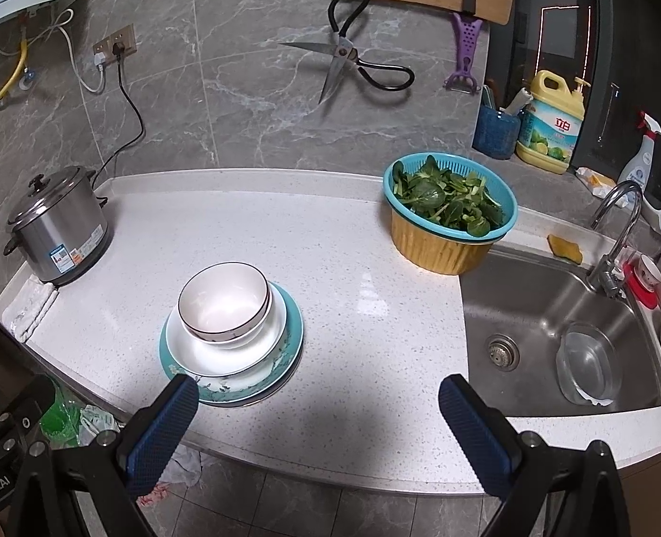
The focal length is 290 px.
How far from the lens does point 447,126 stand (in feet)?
1.75

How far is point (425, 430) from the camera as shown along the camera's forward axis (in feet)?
1.03

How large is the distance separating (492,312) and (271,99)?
2.495ft

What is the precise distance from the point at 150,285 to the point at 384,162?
1.827 feet

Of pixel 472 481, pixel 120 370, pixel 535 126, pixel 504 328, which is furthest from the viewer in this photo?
pixel 504 328

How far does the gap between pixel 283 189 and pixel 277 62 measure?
1.053ft

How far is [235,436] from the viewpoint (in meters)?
0.30

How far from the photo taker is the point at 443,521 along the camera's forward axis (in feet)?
2.42

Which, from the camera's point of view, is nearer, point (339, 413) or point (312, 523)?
point (339, 413)

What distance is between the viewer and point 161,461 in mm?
69

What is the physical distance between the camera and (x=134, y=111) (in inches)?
23.07

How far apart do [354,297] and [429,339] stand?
13.9 centimetres

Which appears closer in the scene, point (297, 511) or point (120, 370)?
point (120, 370)

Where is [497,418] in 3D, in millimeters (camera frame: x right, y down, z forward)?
(55, 47, 74)

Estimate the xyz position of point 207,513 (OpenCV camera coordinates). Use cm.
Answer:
(-47.6, 94.5, 76.1)

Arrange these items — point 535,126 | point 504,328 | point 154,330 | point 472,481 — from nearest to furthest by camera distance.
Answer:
point 472,481
point 154,330
point 535,126
point 504,328

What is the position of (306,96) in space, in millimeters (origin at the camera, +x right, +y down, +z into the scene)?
(-47, -368, 542)

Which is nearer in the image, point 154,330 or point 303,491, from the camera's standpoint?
point 154,330

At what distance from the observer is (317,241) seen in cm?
57.5

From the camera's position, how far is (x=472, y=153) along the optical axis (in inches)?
21.98

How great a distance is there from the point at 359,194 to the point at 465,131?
293 millimetres

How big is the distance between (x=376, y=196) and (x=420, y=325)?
35.6cm

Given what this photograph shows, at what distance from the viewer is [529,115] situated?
0.48 metres
